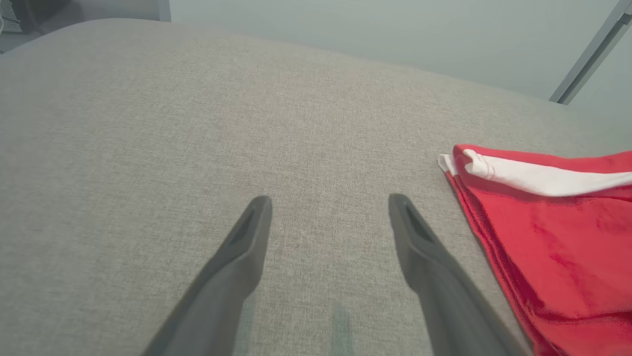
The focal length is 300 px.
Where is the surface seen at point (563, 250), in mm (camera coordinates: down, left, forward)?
(47, -160, 183)

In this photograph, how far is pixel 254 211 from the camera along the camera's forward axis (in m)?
0.096

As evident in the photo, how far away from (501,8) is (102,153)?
72.6 cm

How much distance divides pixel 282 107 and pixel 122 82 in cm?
14.0

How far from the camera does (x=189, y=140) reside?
0.217 m

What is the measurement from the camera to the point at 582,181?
0.672 feet

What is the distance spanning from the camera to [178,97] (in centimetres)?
25.2

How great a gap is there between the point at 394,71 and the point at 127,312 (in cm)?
36.1

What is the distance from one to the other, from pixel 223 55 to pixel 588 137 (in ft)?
1.421

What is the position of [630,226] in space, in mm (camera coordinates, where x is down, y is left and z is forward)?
(37, -233, 199)

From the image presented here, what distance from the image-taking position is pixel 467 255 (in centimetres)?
18.3

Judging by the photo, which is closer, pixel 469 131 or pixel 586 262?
pixel 586 262

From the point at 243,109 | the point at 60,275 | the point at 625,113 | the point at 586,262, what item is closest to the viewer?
the point at 60,275

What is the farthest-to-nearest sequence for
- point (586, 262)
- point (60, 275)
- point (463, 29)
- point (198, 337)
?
1. point (463, 29)
2. point (586, 262)
3. point (60, 275)
4. point (198, 337)

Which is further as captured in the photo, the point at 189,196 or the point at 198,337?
the point at 189,196

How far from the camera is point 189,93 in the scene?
258 mm

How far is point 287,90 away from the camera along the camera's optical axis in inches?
11.19

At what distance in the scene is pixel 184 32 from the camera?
13.92 inches

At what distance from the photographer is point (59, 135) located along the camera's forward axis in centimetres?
20.6

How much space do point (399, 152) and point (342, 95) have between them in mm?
93

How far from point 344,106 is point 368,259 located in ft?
0.511

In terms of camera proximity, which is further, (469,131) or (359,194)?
(469,131)

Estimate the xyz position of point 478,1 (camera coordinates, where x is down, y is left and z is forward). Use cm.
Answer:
(-36.3, -33.4, 56.6)
